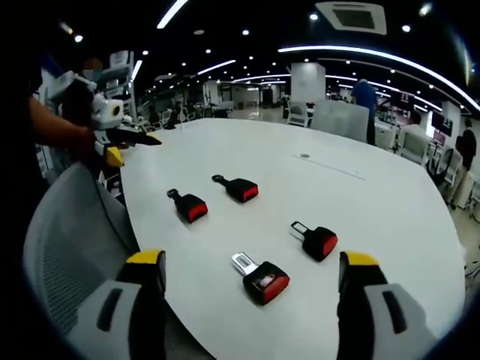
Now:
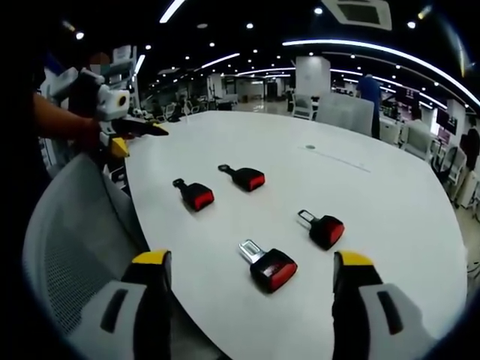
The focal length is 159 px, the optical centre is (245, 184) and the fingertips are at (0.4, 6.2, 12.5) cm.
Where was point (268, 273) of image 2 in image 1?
[261, 285]
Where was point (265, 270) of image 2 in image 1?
[258, 282]
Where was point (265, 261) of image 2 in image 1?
[257, 273]
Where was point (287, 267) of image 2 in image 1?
[280, 280]
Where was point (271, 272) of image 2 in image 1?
[263, 284]
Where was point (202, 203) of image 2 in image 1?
[195, 215]
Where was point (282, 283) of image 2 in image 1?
[274, 296]
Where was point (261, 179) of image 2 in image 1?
[254, 190]
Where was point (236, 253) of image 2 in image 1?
[229, 265]
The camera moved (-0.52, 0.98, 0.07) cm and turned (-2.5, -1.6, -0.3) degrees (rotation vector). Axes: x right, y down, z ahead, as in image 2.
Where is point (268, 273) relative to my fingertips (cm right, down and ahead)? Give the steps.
In image 1: (261, 285)
Lens distortion: too large to triangulate
Depth ≈ 16.6 cm
Right of the camera ≈ 2.8 cm
Down from the camera ≈ 10.6 cm
Offset = (right, down, depth) − fingertips = (2.8, 10.6, 16.6) − (0.4, 6.2, 12.5) = (2.4, 4.4, 4.1) cm
Is that point where the fingertips would close? no
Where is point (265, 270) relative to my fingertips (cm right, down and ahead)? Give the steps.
In image 1: (258, 282)
Lens distortion: too large to triangulate
Depth ≈ 17.1 cm
Right of the camera ≈ 2.5 cm
Down from the camera ≈ 10.5 cm
Offset = (right, down, depth) − fingertips = (2.5, 10.5, 17.1) − (0.4, 6.2, 12.5) = (2.1, 4.3, 4.6) cm
Is that point where the fingertips would close? no
